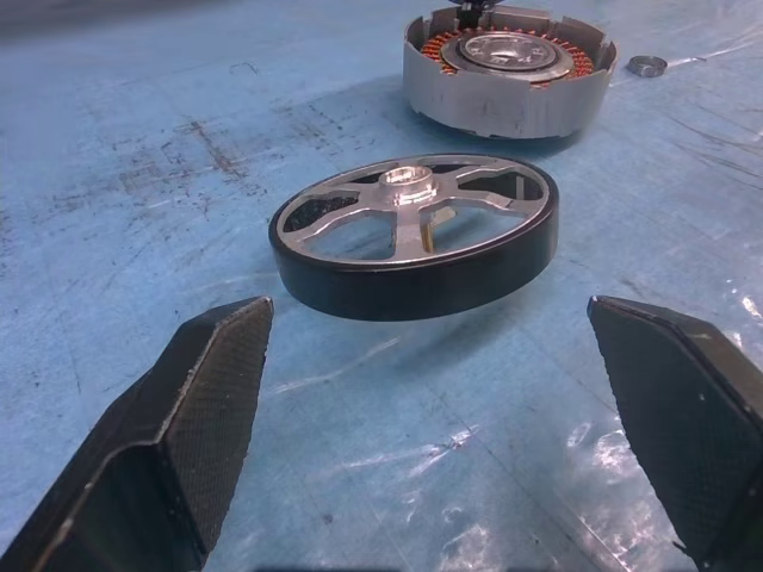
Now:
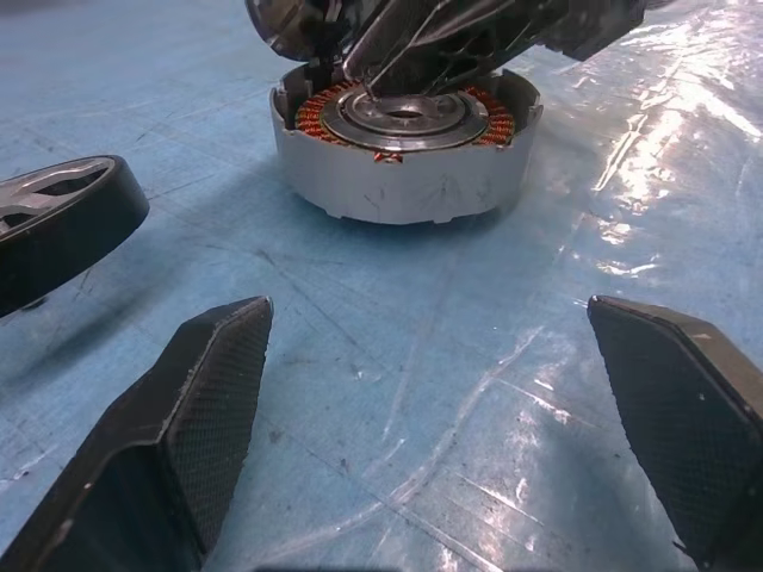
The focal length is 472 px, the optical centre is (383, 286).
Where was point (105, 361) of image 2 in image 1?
[499, 356]
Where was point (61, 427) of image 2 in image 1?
[475, 410]
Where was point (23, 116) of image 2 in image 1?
[359, 86]
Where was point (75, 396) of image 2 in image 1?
[480, 383]
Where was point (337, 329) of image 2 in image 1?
hidden
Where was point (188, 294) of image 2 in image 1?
[562, 308]
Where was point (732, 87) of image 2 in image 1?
out of view
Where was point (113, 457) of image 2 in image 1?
on the gripper
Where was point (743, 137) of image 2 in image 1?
out of view
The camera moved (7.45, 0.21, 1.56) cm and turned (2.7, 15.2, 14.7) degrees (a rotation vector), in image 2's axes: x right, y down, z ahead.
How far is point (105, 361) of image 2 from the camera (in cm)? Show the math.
In image 1: (499, 356)
Lens distortion: small
With the camera's turn undone = (499, 356) rotated by (-2.7, -15.2, -14.7) degrees = (389, 361)
Parallax in x = 389 - 105 = 284 px
Pixels from centre = 389 - 383 = 6 px
Depth = (focal length * move right - pixels from centre * move ahead) / parallax = (472 * 7.45 - 6 * 1.56) / 284 = (3516.4 - 9.36) / 284 = 3507.04 / 284 = 12.3 cm
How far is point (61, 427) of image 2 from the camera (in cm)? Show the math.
In image 1: (475, 410)
Lens distortion: small
With the camera's turn undone = (475, 410) rotated by (-2.7, -15.2, -14.7) degrees = (381, 419)
Parallax in x = 381 - 61 = 320 px
Pixels from centre = 381 - 383 = -2 px
Depth = (focal length * move right - pixels from centre * move ahead) / parallax = (472 * 7.45 - (-2) * 1.56) / 320 = (3516.4 - (-3.12)) / 320 = 3519.52 / 320 = 11.0 cm
